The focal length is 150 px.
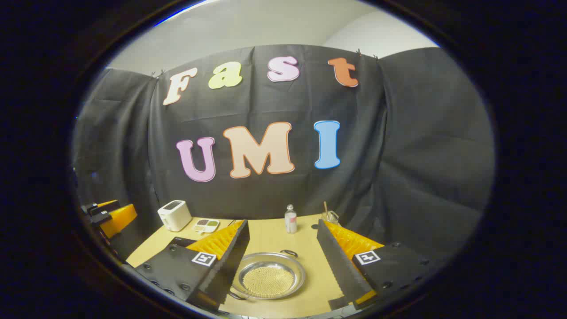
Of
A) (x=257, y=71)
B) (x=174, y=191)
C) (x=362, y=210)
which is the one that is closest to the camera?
(x=257, y=71)

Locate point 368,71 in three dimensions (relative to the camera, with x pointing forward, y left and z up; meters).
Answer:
(0.693, -0.616, 0.760)

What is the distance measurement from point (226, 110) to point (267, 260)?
0.864 meters

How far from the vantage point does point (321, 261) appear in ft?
1.447

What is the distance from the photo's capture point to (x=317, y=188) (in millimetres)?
841

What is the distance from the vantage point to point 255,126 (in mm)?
734

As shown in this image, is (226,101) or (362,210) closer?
(226,101)

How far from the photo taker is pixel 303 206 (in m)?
0.849

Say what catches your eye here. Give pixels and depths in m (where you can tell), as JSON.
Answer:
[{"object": "bottle", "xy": [290, 219], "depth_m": 0.664}, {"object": "steel pot", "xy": [270, 279]}, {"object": "yellow wooden desk", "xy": [270, 237], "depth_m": 0.656}]

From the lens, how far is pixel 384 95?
2.417ft

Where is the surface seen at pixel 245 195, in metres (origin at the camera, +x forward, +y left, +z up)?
(0.811, 0.230, -0.220)

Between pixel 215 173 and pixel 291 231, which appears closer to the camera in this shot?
pixel 291 231

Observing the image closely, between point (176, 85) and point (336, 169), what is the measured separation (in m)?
1.265

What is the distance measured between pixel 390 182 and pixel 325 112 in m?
0.660

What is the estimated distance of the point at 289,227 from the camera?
0.675 meters

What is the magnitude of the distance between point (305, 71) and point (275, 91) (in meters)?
0.246

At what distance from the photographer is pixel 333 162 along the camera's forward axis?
80.9 cm

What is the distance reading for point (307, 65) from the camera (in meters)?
0.678
